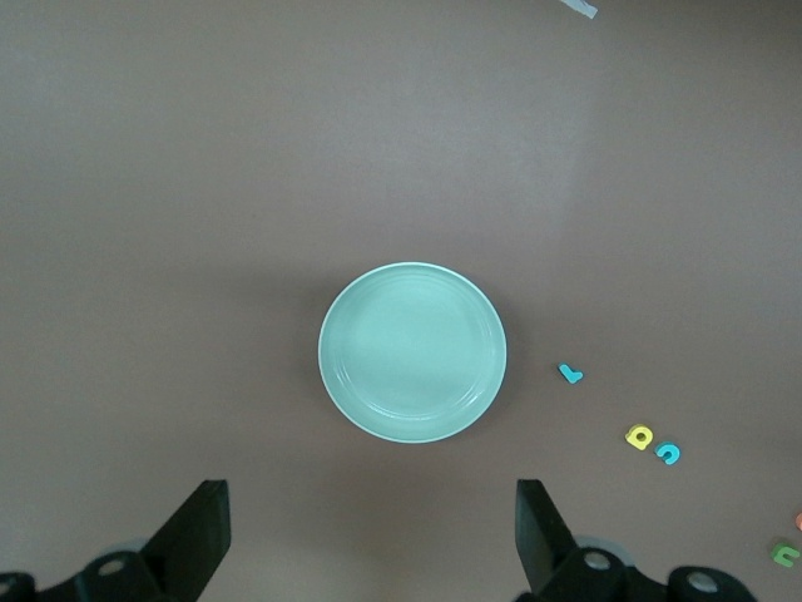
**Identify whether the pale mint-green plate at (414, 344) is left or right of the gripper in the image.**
Right

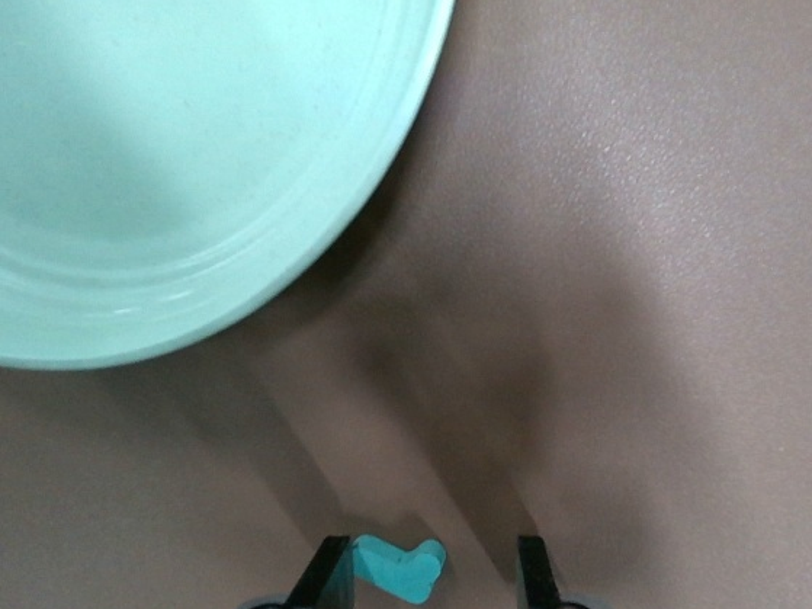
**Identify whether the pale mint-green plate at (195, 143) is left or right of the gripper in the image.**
Left

